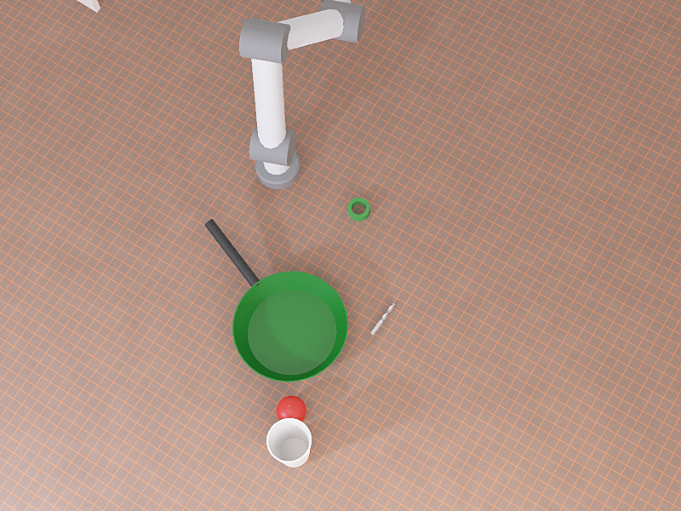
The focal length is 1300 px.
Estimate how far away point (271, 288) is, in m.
2.738
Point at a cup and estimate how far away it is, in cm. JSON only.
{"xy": [289, 442], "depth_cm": 263.3}
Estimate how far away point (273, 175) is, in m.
2.813
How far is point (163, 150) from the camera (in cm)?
289.0
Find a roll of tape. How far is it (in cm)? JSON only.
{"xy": [358, 202], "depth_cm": 280.5}
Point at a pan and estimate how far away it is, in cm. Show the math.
Position in the image: (285, 321)
Opposite edges: (238, 352), (281, 272)
Apparent span = sqrt((281 - 238)^2 + (352 - 272)^2) = 91 px
Physical span: about 19.2 cm
Distance from the camera = focal length * physical span / apparent span = 1300 * 19.2 / 91 = 274.3 cm
